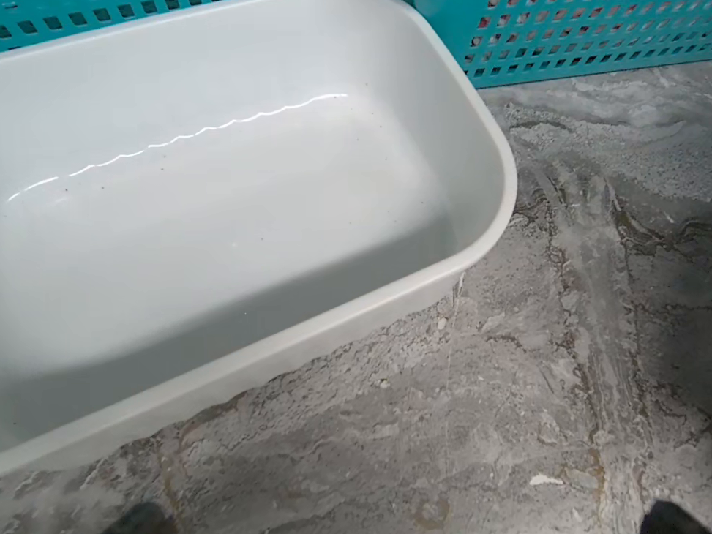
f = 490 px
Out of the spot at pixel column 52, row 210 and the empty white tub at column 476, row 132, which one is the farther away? the spot at pixel column 52, row 210
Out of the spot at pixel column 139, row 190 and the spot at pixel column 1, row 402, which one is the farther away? the spot at pixel column 139, row 190
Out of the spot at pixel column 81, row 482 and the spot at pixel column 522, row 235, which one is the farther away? the spot at pixel column 522, row 235
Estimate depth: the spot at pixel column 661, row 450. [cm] approximately 21.0 centimetres
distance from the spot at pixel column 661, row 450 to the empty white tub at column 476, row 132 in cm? approximately 16.0 centimetres
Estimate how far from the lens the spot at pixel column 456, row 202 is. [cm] approximately 25.4 centimetres
